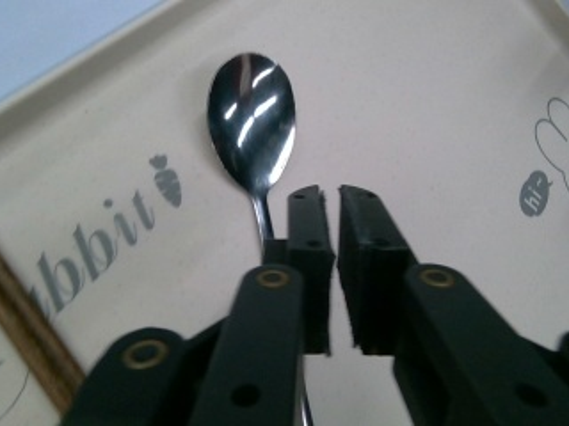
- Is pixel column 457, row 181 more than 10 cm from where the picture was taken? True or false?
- True
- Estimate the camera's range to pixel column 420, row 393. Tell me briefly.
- I'd estimate 6.7 cm.
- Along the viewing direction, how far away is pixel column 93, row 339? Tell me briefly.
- I'd say 12.3 cm.
